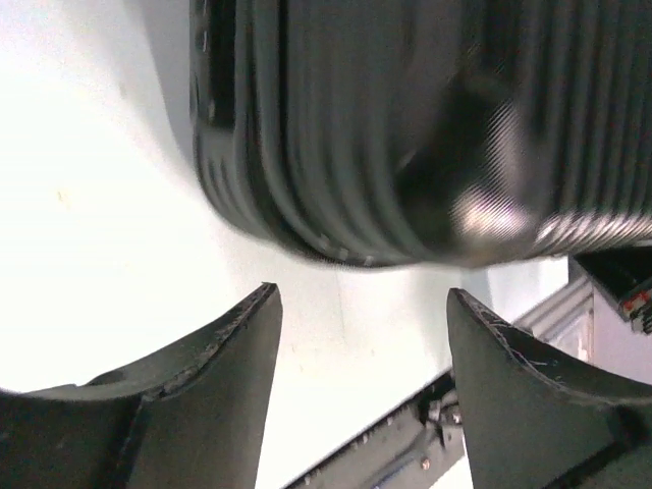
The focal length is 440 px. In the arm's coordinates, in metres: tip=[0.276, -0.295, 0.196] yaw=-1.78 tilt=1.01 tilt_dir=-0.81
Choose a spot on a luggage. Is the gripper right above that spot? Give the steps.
Luggage: pixel (466, 132)
Spot straight below the gripper: (177, 250)
Offset right in the picture ~ 0.024 m
Offset up in the picture ~ 0.054 m
Picture right, in the arm's axes = (cos(yaw), sin(yaw)) = (cos(-1.78), sin(-1.78)) = (-0.208, -0.978)
Picture up, in the arm's axes = (-sin(yaw), cos(yaw)) = (0.978, -0.208)
Move = offset right * picture right + offset up * picture up = 0.024 * (-0.208, -0.978) + 0.054 * (0.978, -0.208) = (0.048, -0.035) m
New position = tip + move = (0.276, -0.295) + (0.048, -0.035) = (0.324, -0.330) m
Distance to move = sqrt(0.048**2 + (-0.035)**2) = 0.059 m
Lined up (within 0.02 m)? 0.059 >= 0.02, so no
